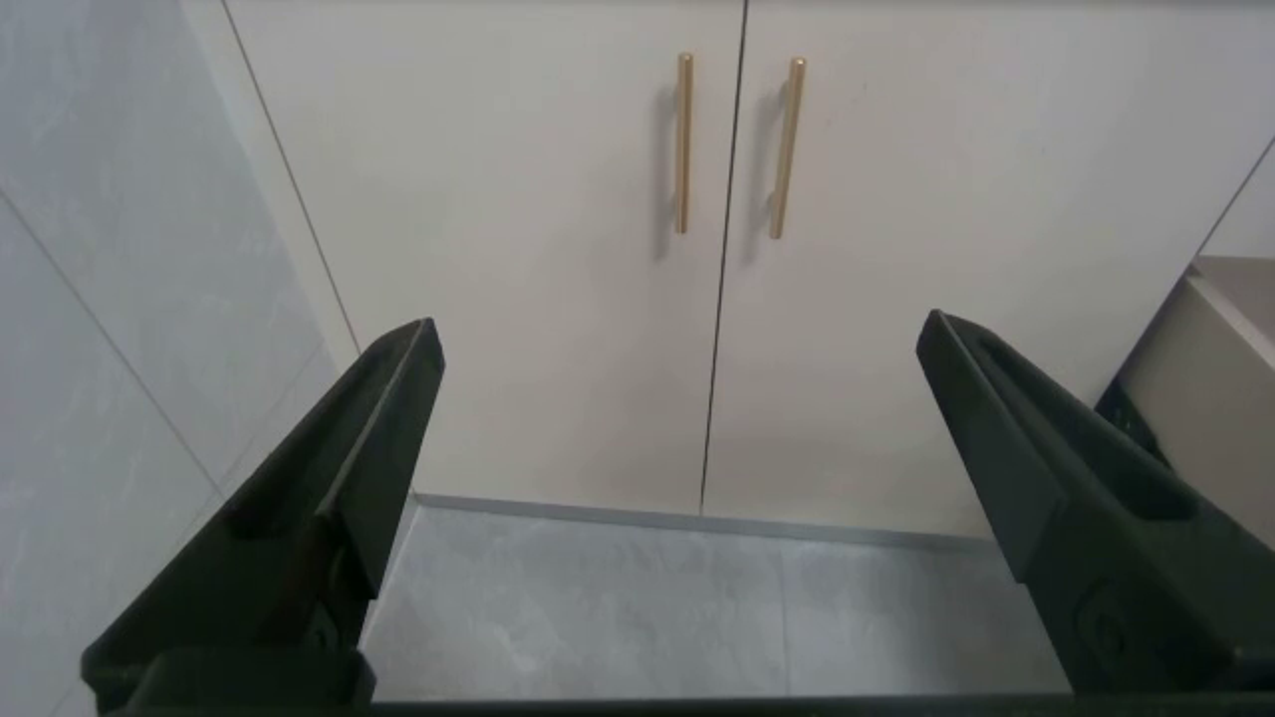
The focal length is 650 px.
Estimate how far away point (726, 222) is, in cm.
56.5
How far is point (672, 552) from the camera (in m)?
0.94
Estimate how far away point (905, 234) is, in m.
0.55
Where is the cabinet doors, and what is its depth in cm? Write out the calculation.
Location: (837, 279)
Opposite edges: (729, 237), (1177, 276)
Apparent size = sqrt((1177 - 729)^2 + (276 - 237)^2) = 450 px
True size: about 39.3 cm
Distance = focal length * true size / apparent size = 650 * 39.3 / 450 = 56.8 cm
